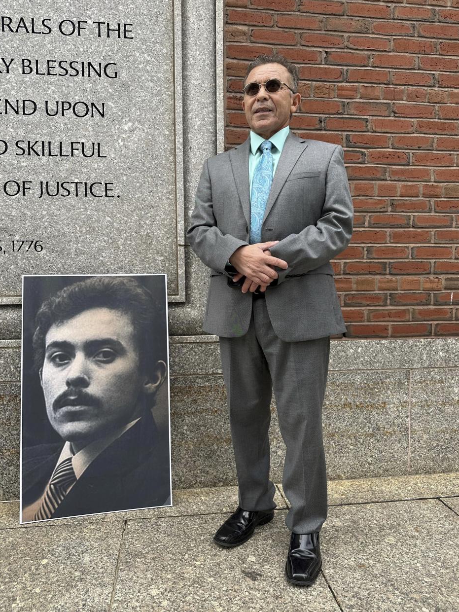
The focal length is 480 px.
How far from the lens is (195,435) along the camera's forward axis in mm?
3146

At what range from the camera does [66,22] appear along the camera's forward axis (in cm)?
294

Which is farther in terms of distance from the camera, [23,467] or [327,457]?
[327,457]

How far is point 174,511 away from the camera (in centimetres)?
283

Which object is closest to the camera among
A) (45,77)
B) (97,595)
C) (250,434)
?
(97,595)

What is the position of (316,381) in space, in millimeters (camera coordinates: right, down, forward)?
(403, 350, 2233)

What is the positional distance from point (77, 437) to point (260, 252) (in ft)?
5.18

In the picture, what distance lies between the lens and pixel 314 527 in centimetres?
227

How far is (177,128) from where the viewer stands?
306cm

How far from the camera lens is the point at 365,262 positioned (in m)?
3.32

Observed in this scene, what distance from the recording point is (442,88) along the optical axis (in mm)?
3331

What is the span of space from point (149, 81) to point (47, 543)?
2727 millimetres

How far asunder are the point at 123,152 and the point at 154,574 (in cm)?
237

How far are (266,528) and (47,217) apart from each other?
223cm

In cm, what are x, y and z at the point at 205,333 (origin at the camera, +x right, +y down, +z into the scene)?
(-16, 18, 321)

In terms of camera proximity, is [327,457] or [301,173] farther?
[327,457]

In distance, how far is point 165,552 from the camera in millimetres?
2391

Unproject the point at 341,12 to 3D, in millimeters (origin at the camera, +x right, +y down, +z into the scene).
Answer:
(746, -1947, 3202)

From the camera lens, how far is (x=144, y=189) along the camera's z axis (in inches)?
121

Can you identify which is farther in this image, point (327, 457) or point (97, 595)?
point (327, 457)

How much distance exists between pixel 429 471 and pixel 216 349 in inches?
67.7

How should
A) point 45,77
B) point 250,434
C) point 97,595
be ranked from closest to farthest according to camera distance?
point 97,595 → point 250,434 → point 45,77

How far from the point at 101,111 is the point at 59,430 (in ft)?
6.38
